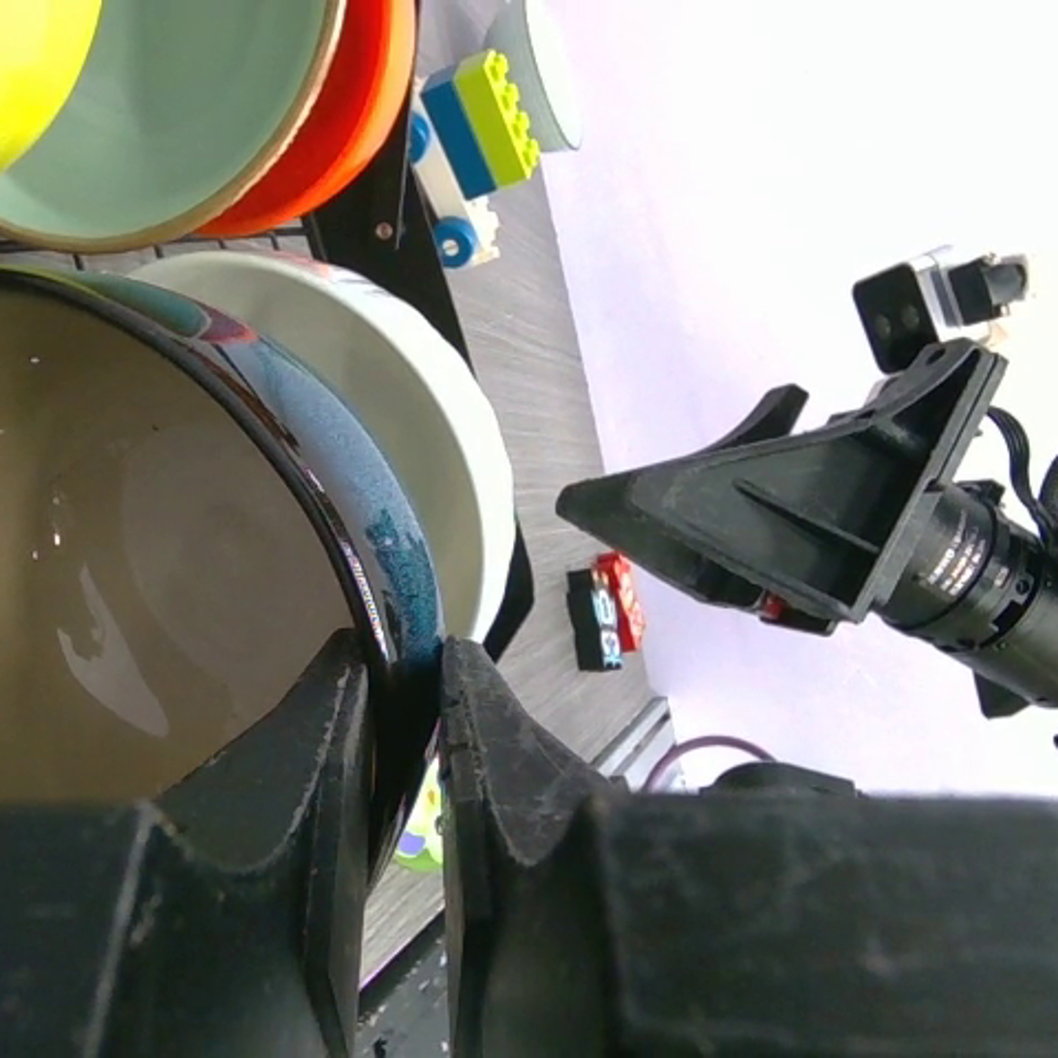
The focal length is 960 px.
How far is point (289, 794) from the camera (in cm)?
8.1
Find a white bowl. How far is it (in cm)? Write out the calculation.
Position in the image: (366, 342)
Edge pixels: (240, 252), (511, 557)
Apparent size = √((511 − 240)² + (557 − 252)²) = 408 px
Real size ≈ 8.0 cm
Distance = focal length × real size / apparent size = 960 × 8.0 / 408 = 18.8 cm
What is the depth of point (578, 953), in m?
0.040
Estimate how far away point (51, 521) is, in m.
0.184
